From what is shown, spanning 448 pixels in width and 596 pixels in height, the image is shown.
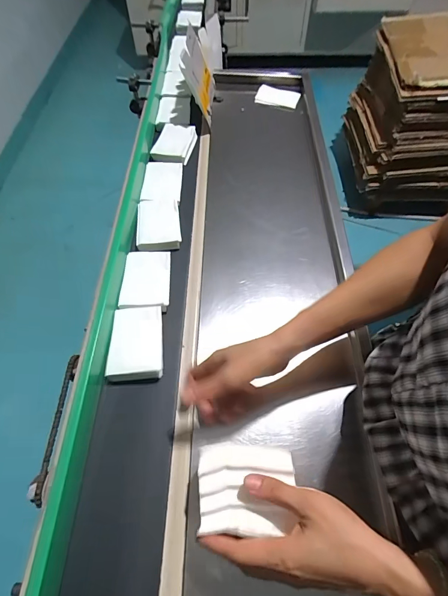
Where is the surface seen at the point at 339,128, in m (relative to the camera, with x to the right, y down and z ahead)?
(0.803, -1.184, 2.363)

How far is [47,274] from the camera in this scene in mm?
2202

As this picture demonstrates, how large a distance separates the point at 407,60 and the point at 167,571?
1.836 m

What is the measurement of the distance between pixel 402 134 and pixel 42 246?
209.3cm

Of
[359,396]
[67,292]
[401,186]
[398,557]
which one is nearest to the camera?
[398,557]

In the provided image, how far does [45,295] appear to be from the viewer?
216.1 cm

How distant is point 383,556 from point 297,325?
21.2 cm

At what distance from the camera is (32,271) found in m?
2.106

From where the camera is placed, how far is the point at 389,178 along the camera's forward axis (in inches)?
62.85

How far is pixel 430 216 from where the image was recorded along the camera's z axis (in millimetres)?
1762

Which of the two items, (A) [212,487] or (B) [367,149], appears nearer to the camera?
(A) [212,487]

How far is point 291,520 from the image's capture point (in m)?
0.320

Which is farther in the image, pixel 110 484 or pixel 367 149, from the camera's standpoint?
pixel 367 149

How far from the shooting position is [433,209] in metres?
1.718

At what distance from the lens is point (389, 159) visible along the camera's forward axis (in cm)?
152.8

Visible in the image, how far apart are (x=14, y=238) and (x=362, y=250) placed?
205.7cm

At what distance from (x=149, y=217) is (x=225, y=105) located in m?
0.423

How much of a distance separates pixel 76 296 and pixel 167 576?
2236mm

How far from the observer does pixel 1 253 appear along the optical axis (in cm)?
203.6

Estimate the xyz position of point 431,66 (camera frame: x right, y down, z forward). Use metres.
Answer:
(0.850, -0.951, 1.387)

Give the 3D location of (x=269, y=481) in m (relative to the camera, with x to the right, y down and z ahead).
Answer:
(0.044, 0.177, 0.327)

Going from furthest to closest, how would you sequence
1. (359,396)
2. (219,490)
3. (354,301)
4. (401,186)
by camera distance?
(401,186), (359,396), (354,301), (219,490)

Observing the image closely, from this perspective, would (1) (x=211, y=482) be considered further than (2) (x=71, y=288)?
No
